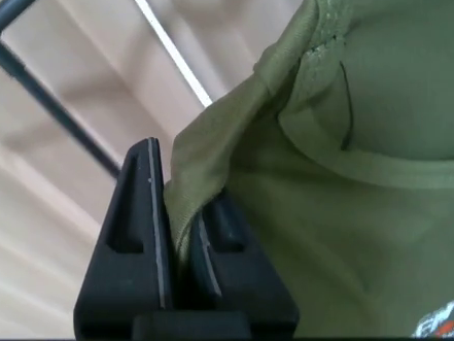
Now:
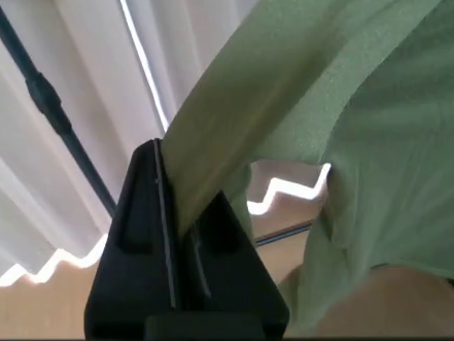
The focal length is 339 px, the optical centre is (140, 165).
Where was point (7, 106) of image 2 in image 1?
[108, 188]
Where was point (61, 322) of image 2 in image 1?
out of view
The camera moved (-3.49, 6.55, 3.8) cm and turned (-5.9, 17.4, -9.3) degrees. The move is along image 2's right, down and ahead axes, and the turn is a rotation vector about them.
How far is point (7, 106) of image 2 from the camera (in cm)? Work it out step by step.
Same point in image 1: (108, 188)
Lens distortion: small
Without the rotation = (108, 188) rotated by (5.9, -17.4, 9.3) degrees = (-3, 139)
Shift in y = 139 - 106 = 33 px
Pixels from centre = 139 - 165 = -26 px
Depth = (focal length × move down - pixels from centre × move ahead) / shift = (339 × 6.55 - (-26) × 3.8) / 33 = (2220.45 - (-98.8)) / 33 = 2319.25 / 33 = 70.3 cm
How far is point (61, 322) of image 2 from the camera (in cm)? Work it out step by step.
Same point in image 1: out of view, so can't triangulate
Estimated depth ≈ 108.2 cm
